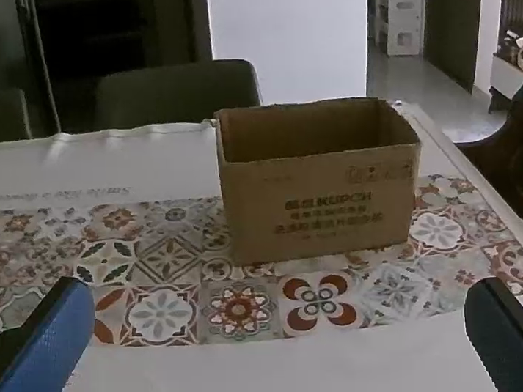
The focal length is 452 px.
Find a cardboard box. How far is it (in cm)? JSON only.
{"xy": [316, 180], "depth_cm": 49.4}
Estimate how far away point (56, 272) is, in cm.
53.8
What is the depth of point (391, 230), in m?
0.549
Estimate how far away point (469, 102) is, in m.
2.851
